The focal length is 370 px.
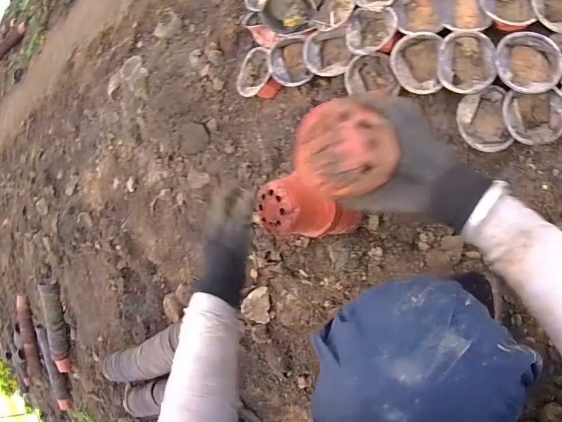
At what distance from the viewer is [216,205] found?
19.30 inches

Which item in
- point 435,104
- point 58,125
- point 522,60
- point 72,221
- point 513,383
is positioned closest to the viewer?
point 513,383

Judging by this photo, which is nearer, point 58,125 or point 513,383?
point 513,383

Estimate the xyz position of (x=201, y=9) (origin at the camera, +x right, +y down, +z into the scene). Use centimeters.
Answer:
(-23.2, -49.8, 82.0)

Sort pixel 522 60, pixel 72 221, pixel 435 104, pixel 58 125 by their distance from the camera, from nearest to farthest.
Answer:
pixel 522 60 → pixel 435 104 → pixel 72 221 → pixel 58 125

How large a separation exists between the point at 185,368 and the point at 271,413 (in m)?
0.574

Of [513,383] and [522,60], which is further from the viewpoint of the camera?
[522,60]

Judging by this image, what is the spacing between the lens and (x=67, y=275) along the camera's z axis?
4.654 feet

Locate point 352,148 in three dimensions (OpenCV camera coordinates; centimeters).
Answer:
(5.1, -4.5, 25.9)

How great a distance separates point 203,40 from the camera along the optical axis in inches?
32.07

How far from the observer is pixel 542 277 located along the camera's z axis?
0.221 metres

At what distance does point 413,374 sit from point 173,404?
276 mm

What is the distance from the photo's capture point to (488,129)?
48.3 centimetres

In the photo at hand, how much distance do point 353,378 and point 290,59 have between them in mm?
599

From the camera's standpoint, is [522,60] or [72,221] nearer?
[522,60]

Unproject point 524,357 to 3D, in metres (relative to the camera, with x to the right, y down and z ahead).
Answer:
(0.158, 0.101, 0.194)

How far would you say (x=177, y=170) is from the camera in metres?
0.890

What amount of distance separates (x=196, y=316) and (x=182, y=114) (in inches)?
22.44

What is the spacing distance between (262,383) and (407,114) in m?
0.745

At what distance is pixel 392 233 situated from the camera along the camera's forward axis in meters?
0.583

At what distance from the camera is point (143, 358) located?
95.4 centimetres

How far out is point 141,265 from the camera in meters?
0.999

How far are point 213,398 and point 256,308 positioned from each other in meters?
0.394
